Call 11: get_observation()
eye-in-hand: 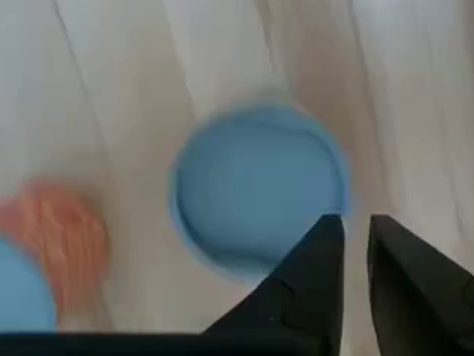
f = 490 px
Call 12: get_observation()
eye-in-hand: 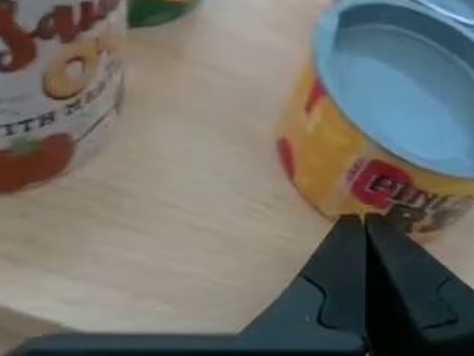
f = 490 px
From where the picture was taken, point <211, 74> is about 15.0 centimetres away.
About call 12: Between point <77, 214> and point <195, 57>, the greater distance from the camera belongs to point <195, 57>.
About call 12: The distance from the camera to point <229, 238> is 12.1 centimetres.
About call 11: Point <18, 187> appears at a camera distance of 24.0 centimetres.
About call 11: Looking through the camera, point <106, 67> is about 21.9 centimetres away.
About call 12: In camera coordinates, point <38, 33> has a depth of 8.9 centimetres.
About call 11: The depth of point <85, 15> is 21.4 centimetres.
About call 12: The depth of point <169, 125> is 13.6 centimetres.
